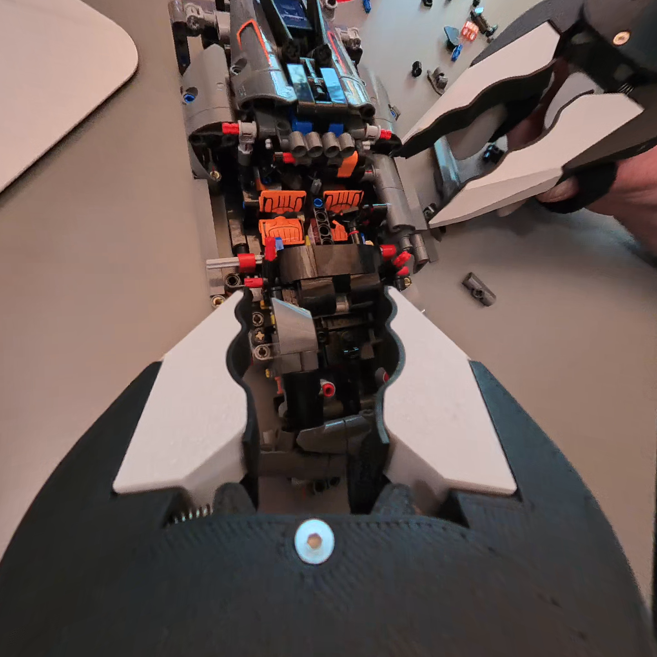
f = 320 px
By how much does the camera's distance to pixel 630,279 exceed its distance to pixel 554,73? About 9.7 centimeters.
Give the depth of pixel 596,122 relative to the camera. About 15.7 centimeters.
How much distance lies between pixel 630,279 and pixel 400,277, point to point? About 25.2 centimeters.
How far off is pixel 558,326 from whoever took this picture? About 24.5 centimeters.
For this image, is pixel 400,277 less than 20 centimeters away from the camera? Yes.
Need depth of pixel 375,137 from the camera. About 16.4 centimeters.
